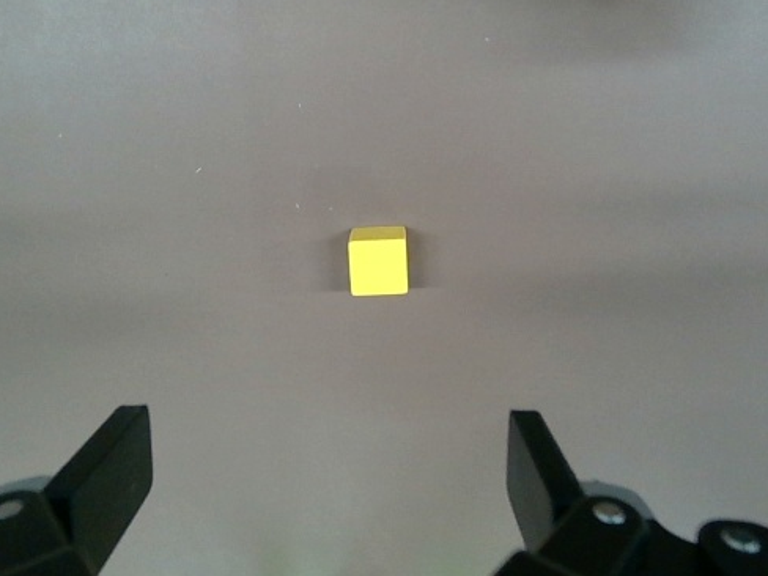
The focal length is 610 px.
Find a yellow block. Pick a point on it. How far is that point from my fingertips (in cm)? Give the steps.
Where the fingertips would meet: pixel (335, 425), depth ≈ 16.4 cm
Yellow block: pixel (375, 263), depth ≈ 52.0 cm
Ahead = object depth - fingertip depth = 52.0 - 16.4 = 35.6 cm
Right of the fingertips ≈ 1.1 cm
Down from the fingertips ≈ -0.9 cm
Distance = √(ahead² + right² + down²) = √(35.6² + 1.1² + (-0.9)²) = 35.6 cm
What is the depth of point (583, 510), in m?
0.11
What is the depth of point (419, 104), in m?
0.54
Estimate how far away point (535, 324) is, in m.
0.58
